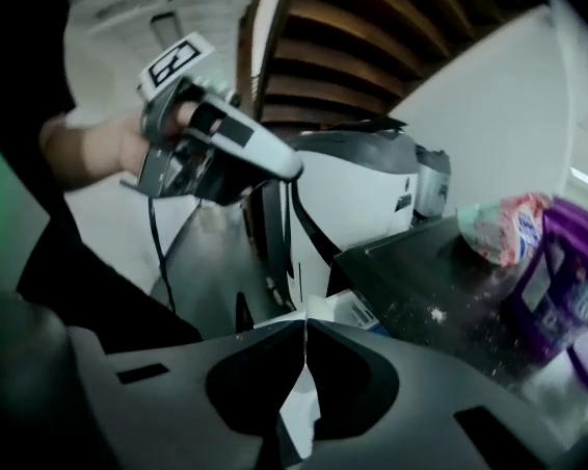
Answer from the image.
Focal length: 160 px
Question: The surface at <379, 294> and the surface at <198, 231>: distance? (Unit: centimeters) Roughly is fine. Use a full sentence.
Answer: The actual distance between the surface at <379, 294> and the surface at <198, 231> is close to 271 centimeters.

Question: Report the depth value at the surface at <336, 256>. (Unit: centimeters) Roughly is fine. Use a full sentence.
Answer: The photo places the surface at <336, 256> at a depth of 24 centimeters.

Question: What's the distance from my viewpoint to the surface at <267, 147>? (Unit: centimeters) Roughly is fine. Use a full sentence.
Answer: The depth at the surface at <267, 147> is 12 centimeters.

Question: How far into the scene is the surface at <379, 294>, counting from the camera? (Unit: centimeters) Roughly is fine. Use a full sentence.
Answer: Along the camera's viewing axis, the surface at <379, 294> is 16 centimeters out.

Question: So is the surface at <386, 307> further from the camera than 22 centimeters, would you say?
Answer: No.

Question: Camera-to-surface at <274, 114> range? (Unit: centimeters) Roughly is fine. Use a full sentence.
Answer: From the lens, the surface at <274, 114> is about 114 centimeters away.

Question: What's the length of the vector from the surface at <386, 307> to the surface at <336, 256>? (Unit: centimeters) Roughly is fine. Use a full sentence.
Answer: The Euclidean distance from the surface at <386, 307> to the surface at <336, 256> measures 11 centimeters.

Question: How much more remote from the camera is the surface at <198, 231> than the surface at <316, 272>? (Unit: centimeters) Roughly is fine. Use a full sentence.
Answer: Subtracting the depth of the surface at <316, 272> from that of the surface at <198, 231> gives 175 centimeters.

